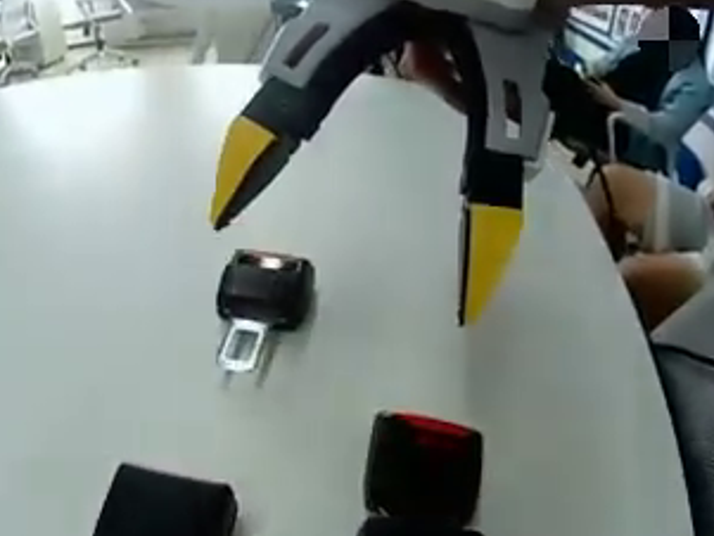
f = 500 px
The depth of the spot at pixel (150, 72) is 662 mm.
The nearer to the camera, of the spot at pixel (515, 67) and the spot at pixel (136, 15), is the spot at pixel (515, 67).
The spot at pixel (41, 378) lies at roughly 223 mm from the camera.
The spot at pixel (409, 200) sits 408 mm from the camera.
The segment joining the spot at pixel (515, 67) and the spot at pixel (150, 72) has a length of 618 mm.
Of the spot at pixel (200, 155) and the spot at pixel (55, 34), the camera is farther from the spot at pixel (55, 34).
Going straight from the spot at pixel (200, 155) to the spot at pixel (409, 200) covers 187 mm.
